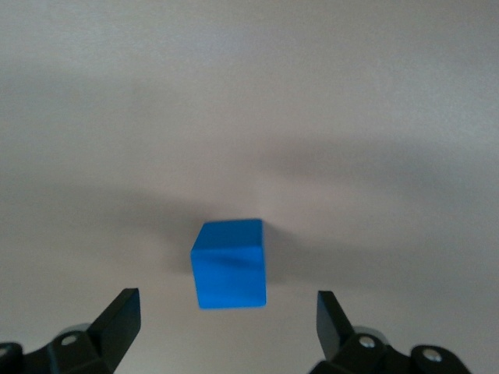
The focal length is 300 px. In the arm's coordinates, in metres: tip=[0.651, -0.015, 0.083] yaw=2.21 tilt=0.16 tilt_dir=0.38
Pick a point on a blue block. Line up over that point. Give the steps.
Blue block: pixel (228, 264)
Going straight down, the gripper lands at: (237, 257)
Offset right in the image ≈ -0.007 m
Offset up in the image ≈ -0.005 m
Image right, in the arm's axes = (cos(yaw), sin(yaw)) = (cos(2.21), sin(2.21)) = (-0.597, 0.803)
Image up, in the arm's axes = (-sin(yaw), cos(yaw)) = (-0.803, -0.597)
Move = offset right × image right + offset up × image up = -0.007 × (-0.597, 0.803) + (-0.005) × (-0.803, -0.597) = (0.008, -0.003) m
Target = tip + move = (0.651, -0.015) + (0.008, -0.003) = (0.659, -0.018) m
Length of the move = √(0.008² + (-0.003)²) = 0.009 m
Lined up before moving (within 0.02 m)? 0.009 < 0.02, so yes
